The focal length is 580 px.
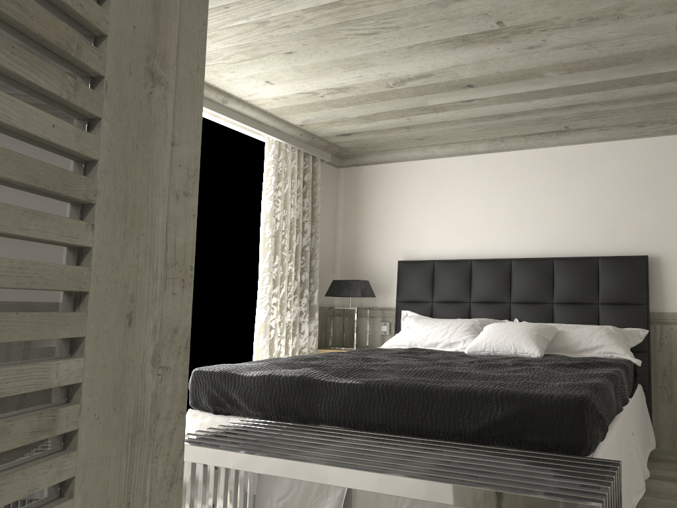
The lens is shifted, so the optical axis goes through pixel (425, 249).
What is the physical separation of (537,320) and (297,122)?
2.81 metres

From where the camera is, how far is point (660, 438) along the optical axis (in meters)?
4.88

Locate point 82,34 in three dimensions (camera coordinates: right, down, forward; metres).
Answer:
(-0.51, -0.32, 0.86)

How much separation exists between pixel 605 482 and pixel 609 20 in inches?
99.1

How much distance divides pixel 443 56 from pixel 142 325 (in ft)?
10.5

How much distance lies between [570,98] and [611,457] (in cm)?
282

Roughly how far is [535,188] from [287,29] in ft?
9.50

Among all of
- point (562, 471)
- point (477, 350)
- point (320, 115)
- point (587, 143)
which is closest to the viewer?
point (562, 471)

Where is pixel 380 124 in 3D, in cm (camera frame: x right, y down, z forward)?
(-40, -113, 523)

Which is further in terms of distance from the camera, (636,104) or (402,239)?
(402,239)

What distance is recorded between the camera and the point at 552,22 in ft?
10.9

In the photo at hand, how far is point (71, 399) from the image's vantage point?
2.75 feet

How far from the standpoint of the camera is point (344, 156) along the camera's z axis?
634 cm

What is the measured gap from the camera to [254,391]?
305 cm

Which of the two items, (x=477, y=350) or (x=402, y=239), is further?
(x=402, y=239)

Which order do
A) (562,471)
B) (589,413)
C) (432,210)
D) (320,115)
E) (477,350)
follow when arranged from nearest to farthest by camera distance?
(562,471)
(589,413)
(477,350)
(320,115)
(432,210)

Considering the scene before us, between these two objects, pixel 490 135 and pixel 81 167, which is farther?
pixel 490 135

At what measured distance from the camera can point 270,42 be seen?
11.9 ft

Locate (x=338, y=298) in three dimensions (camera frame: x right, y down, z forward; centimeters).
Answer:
(-95, 54, 632)

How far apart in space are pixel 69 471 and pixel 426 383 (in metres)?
2.02

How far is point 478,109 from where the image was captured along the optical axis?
4.79 m

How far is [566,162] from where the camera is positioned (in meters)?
5.44

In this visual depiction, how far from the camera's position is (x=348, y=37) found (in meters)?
3.55
